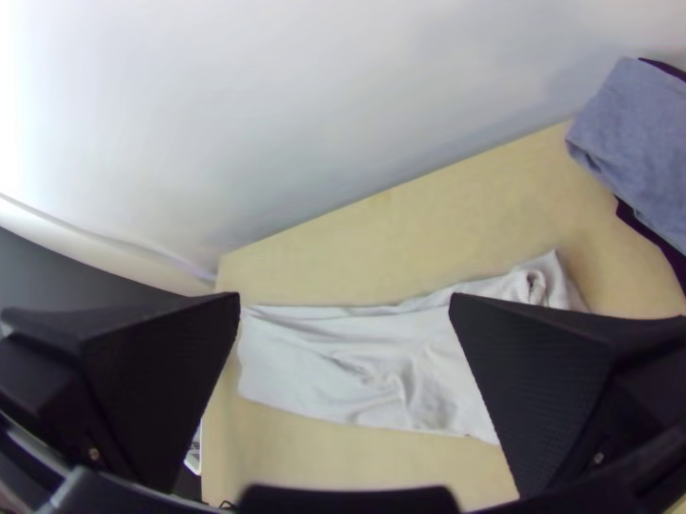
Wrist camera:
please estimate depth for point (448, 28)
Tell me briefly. Seen from the camera, point (448, 28) lies at a depth of 12.0 in.
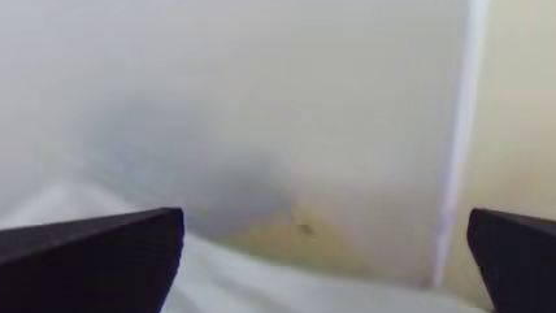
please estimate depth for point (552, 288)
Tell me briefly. Seen from the camera, point (552, 288) lies at a depth of 2.6 in.
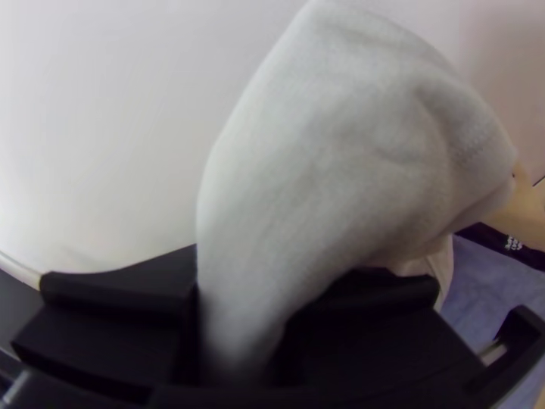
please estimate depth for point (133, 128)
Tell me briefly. Seen from the camera, point (133, 128) lies at a depth of 12.2 in.
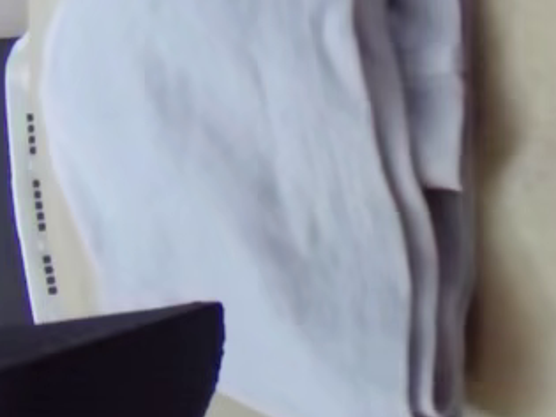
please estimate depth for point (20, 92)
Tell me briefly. Seen from the camera, point (20, 92) lies at a depth of 43.3 in.
